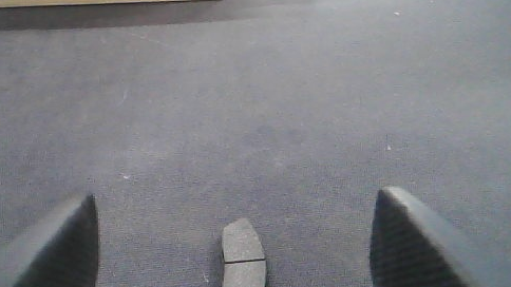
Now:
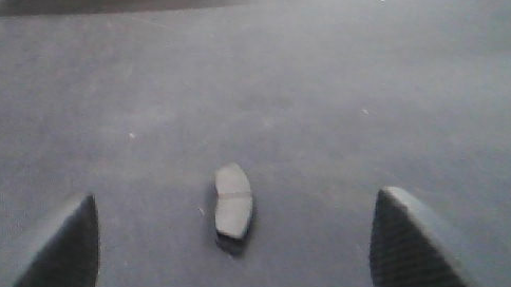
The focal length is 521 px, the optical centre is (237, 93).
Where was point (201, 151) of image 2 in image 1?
[204, 198]
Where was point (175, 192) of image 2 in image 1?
[175, 252]
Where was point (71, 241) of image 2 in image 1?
on the gripper
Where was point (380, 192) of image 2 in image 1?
on the gripper
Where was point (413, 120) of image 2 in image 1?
[443, 160]
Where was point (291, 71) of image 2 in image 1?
[303, 97]
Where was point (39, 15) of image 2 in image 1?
[28, 29]
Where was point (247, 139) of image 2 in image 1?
[257, 183]
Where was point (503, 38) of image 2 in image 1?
out of view
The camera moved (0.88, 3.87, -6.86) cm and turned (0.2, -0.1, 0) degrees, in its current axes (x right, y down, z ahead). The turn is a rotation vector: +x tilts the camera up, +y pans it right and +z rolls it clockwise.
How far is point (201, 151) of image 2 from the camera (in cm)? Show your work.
Match in image 1: (204, 198)
Lens distortion: small
Without the rotation = (204, 198) rotated by (-0.2, 0.1, 0) degrees = (205, 200)
Shift in y = 200 − 151 = 49 px
Pixels from centre = 200 − 93 = 107 px
Depth = (focal length × move down − pixels from centre × move ahead) / shift = (521 × 3.87 − 107 × (-6.86)) / 49 = (2016.27 − (-734.02)) / 49 = 2750.29 / 49 = 56.1 cm
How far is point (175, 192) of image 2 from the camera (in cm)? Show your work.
Match in image 1: (175, 252)
Lens distortion: small
Without the rotation = (175, 252) rotated by (-0.2, 0.1, 0) degrees = (176, 254)
Shift in y = 254 − 192 = 62 px
Pixels from centre = 254 − 93 = 161 px
Depth = (focal length × move down − pixels from centre × move ahead) / shift = (521 × 3.87 − 161 × (-6.86)) / 62 = (2016.27 − (-1104.46)) / 62 = 3120.73 / 62 = 50.3 cm
